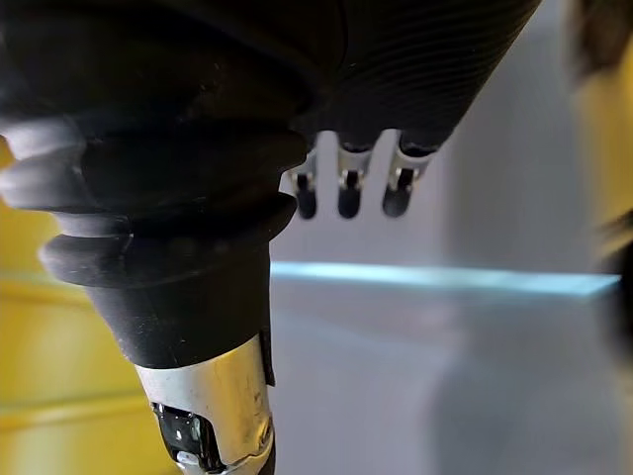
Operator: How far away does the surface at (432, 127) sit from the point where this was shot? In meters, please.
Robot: 0.099 meters
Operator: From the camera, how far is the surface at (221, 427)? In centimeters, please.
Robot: 7.4 centimeters
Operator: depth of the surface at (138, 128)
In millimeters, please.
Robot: 44 millimeters
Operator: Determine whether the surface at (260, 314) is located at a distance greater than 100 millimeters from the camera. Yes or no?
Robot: no
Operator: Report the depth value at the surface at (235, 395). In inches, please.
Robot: 2.8 inches
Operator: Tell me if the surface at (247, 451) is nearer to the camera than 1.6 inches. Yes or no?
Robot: no
